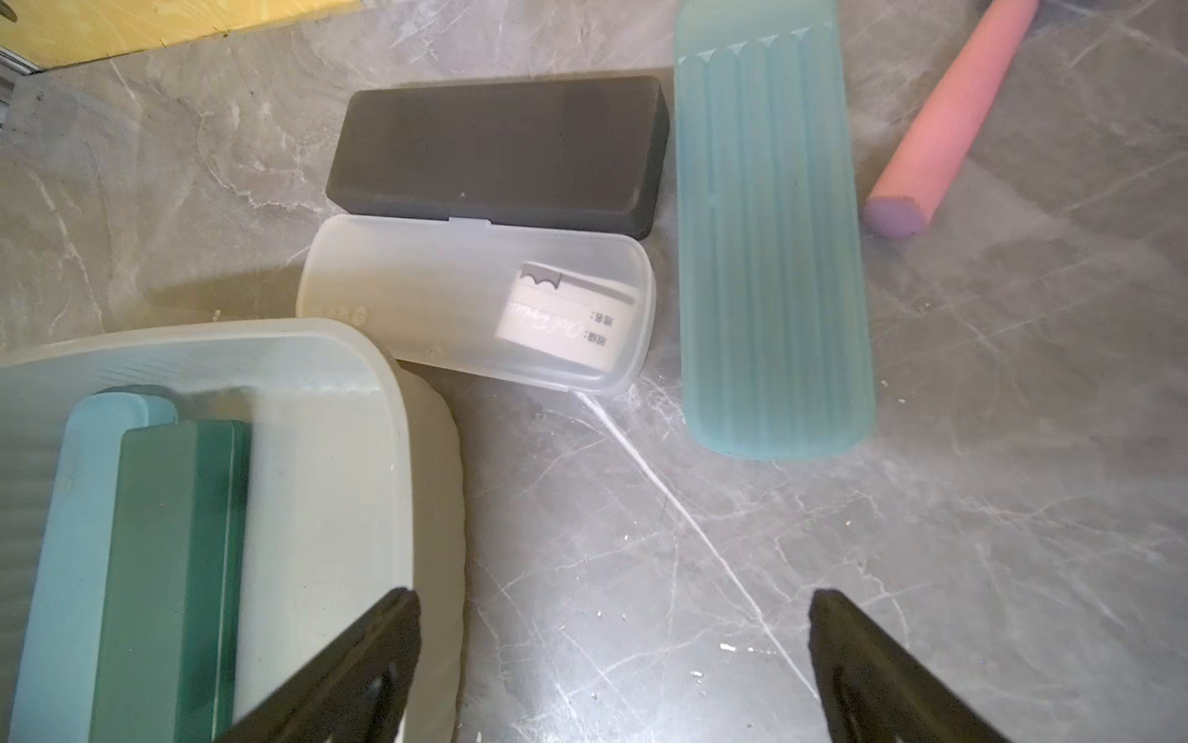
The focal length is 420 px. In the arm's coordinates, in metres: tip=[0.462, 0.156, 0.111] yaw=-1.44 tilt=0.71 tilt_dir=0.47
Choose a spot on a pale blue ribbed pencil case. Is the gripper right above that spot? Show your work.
Pale blue ribbed pencil case: pixel (777, 378)
Going straight down, the gripper lands at: (669, 537)
Offset right in the picture ≈ 0.051 m
Offset up in the picture ≈ 0.066 m
Picture right, in the arm's axes = (cos(yaw), sin(yaw)) = (cos(-1.44), sin(-1.44)) = (0.130, -0.991)
Picture up, in the arm's axes = (-sin(yaw), cos(yaw)) = (0.991, 0.130)
Move = offset right × picture right + offset up × picture up = 0.051 × (0.130, -0.991) + 0.066 × (0.991, 0.130) = (0.072, -0.042) m
Target = tip + move = (0.462, 0.156) + (0.072, -0.042) = (0.534, 0.114) m
Distance to move = √(0.072² + (-0.042)²) = 0.083 m
Lined up (within 0.02 m)? 0.083 ≥ 0.02, so no
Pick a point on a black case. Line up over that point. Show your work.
Black case: pixel (546, 153)
Going straight down, the gripper lands at: (669, 537)
Offset right in the picture ≈ -0.058 m
Offset up in the picture ≈ 0.183 m
Picture right, in the arm's axes = (cos(yaw), sin(yaw)) = (cos(-1.44), sin(-1.44)) = (0.130, -0.991)
Picture up, in the arm's axes = (-sin(yaw), cos(yaw)) = (0.991, 0.130)
Move = offset right × picture right + offset up × picture up = -0.058 × (0.130, -0.991) + 0.183 × (0.991, 0.130) = (0.174, 0.081) m
Target = tip + move = (0.462, 0.156) + (0.174, 0.081) = (0.636, 0.237) m
Distance to move = √(0.174² + 0.081²) = 0.192 m
Already lined up (within 0.02 m)? 0.192 ≥ 0.02, so no
